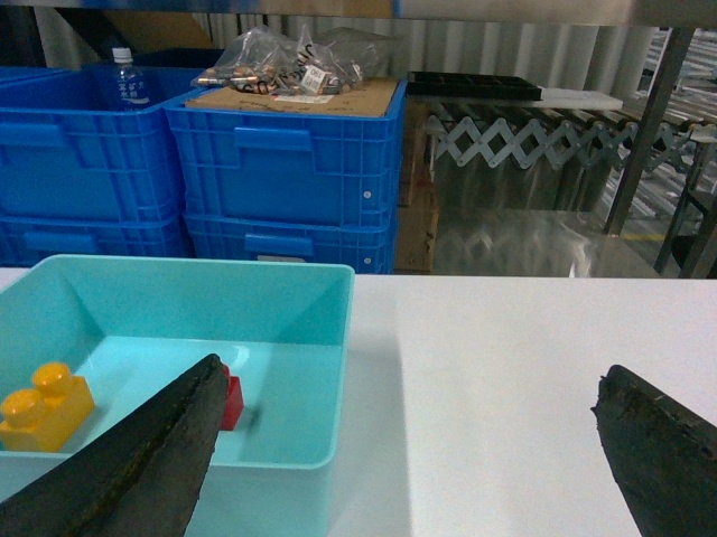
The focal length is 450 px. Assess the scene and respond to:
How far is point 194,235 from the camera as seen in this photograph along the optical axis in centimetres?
70.1

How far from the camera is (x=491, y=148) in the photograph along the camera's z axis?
4.931 feet

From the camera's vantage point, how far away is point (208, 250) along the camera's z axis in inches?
27.97

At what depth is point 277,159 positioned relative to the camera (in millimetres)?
625

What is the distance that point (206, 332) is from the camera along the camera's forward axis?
492 mm

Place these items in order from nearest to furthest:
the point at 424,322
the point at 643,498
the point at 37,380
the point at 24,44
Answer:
the point at 643,498
the point at 37,380
the point at 424,322
the point at 24,44

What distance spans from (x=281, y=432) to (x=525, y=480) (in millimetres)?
209

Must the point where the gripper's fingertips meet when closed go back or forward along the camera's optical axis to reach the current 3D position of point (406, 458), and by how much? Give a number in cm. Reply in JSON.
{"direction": "forward", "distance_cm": 28.2}

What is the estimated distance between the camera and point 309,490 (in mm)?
263

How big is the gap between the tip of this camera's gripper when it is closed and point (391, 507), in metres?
0.287

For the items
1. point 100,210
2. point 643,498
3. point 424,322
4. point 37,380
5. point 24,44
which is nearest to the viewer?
point 643,498

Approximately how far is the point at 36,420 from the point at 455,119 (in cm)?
140.3

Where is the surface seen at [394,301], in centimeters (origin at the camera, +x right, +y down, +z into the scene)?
(3.9, 2.9, 58.8)

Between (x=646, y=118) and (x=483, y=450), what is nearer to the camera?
(x=483, y=450)

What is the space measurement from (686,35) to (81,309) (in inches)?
54.97

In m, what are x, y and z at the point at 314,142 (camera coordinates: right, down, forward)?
(-0.068, -0.185, 0.605)

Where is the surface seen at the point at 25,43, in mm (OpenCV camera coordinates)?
(-880, -617, 1171)

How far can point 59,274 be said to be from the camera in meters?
0.456

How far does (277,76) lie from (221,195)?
26.3 cm

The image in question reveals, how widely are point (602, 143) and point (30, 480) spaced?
65.74 inches

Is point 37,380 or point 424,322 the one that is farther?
point 424,322

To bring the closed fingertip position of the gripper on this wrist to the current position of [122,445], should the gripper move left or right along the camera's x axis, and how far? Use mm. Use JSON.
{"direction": "left", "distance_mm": 48}

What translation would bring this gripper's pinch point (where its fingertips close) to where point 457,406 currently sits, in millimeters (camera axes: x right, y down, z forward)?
(81, 100, 334)

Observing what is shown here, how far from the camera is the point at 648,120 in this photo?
1204mm

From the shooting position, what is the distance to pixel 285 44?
30.74 inches

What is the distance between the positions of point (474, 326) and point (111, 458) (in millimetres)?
507

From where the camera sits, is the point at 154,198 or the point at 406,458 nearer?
the point at 406,458
